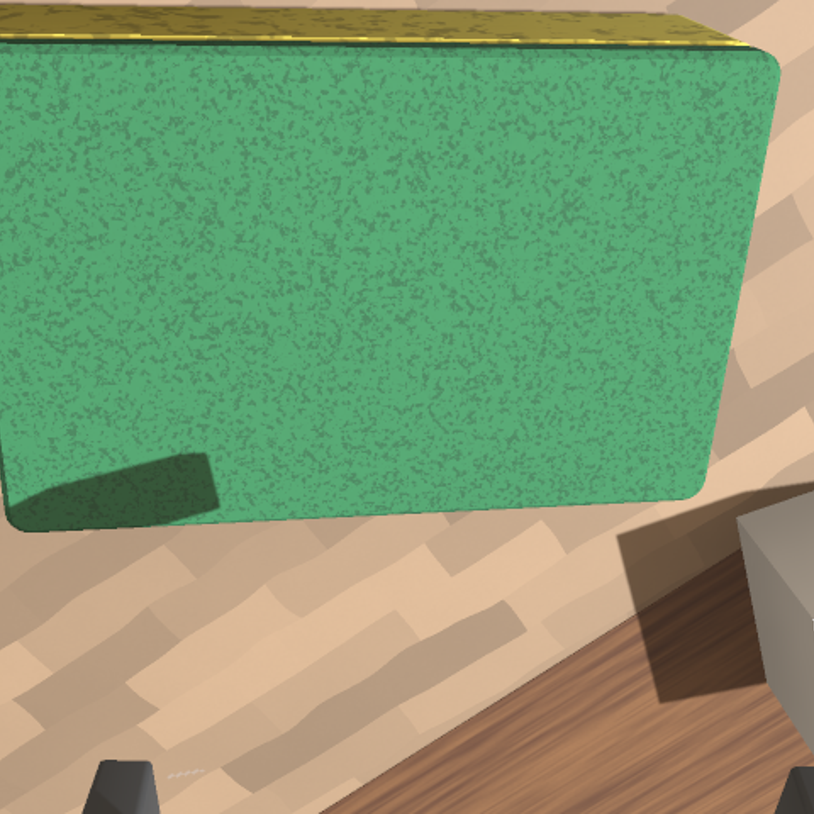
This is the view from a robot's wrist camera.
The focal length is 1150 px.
1. How far in front of the tool tip does the sponge located at x=351, y=256 sit along the gripper's pointing direction, ignoring sideways offset? Answer in a sentence.
The sponge located at x=351, y=256 lies ahead of the gripper tips, along the gripper axis, by 3 inches.
2. Quick sanity check: is the spot at x=484, y=389 closer than 2 inches to the end effector tips? Write 1 for yes and 0 for no.
0
3. Which direction and how far sideways to align the fingertips with the spot at x=806, y=289? Answer in a sentence.
The side offset from the fingertips to the spot at x=806, y=289 works out to 3 inches to the right.
4. find the forward offset of the spot at x=806, y=289 from the fingertips along the gripper's pointing direction
Answer in a sentence.
Depth-wise, along the approach, the spot at x=806, y=289 lies in front of the fingers by 4 inches.
